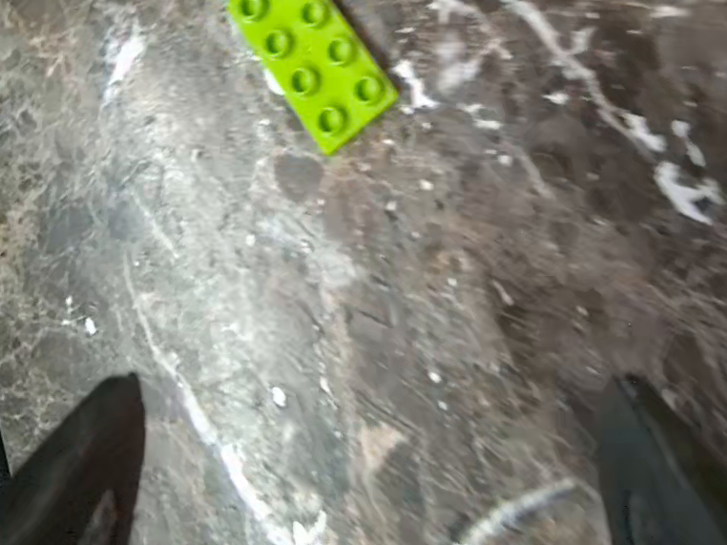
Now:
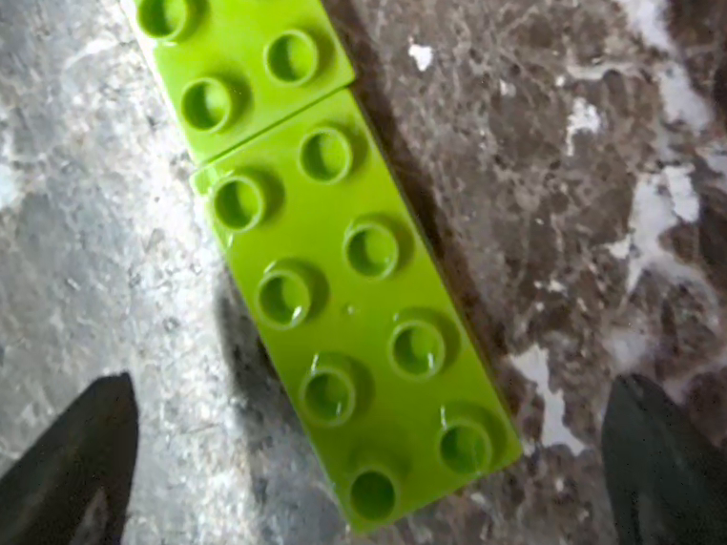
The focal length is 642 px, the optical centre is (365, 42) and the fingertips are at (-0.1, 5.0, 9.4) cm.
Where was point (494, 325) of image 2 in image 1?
[382, 54]
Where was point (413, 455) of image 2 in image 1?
[346, 101]
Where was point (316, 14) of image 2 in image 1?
out of view
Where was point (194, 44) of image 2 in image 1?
out of view
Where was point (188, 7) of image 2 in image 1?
out of view
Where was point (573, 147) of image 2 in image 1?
out of view
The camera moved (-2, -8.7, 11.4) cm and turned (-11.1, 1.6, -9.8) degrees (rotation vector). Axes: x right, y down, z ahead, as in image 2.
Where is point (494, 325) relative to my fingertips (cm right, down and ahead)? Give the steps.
Same point in image 1: (382, 54)
Lens distortion: small
Corrected for the turn = (382, 54) rotated by (11.1, -1.6, 9.8) degrees = (373, -70)
Disparity in y = -70 - 325 = -395 px
Pixels from centre = -70 - 42 = -112 px
Depth = (focal length * move down - pixels from centre * move ahead) / disparity = (642 * (-8.7) - (-112) * 11.4) / (-395) = (-5585.4 - (-1276.8)) / (-395) = -4308.6 / (-395) = 10.9 cm
Right of the camera ≈ 2.2 cm
Down from the camera ≈ 4.5 cm
Offset = (right, down, depth) - fingertips = (2.2, 4.5, 10.9) - (-0.1, 5.0, 9.4) = (2.3, -0.5, 1.5) cm
Would closing now pinch that exact spot? no
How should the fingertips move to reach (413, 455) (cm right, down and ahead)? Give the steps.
Same point in image 1: (346, 101)
Lens distortion: small
Corrected for the turn = (346, 101) rotated by (11.1, -1.6, 9.8) degrees = (329, -29)
Disparity in y = -29 - 455 = -484 px
Pixels from centre = -29 - 42 = -71 px
Depth = (focal length * move down - pixels from centre * move ahead) / disparity = (642 * (-8.7) - (-71) * 11.4) / (-484) = (-5585.4 - (-809.4)) / (-484) = -4776 / (-484) = 9.9 cm
Right of the camera ≈ 0.7 cm
Down from the camera ≈ 5.9 cm
Offset = (right, down, depth) - fingertips = (0.7, 5.9, 9.9) - (-0.1, 5.0, 9.4) = (0.8, 0.9, 0.5) cm
Would closing now pinch that exact spot? yes
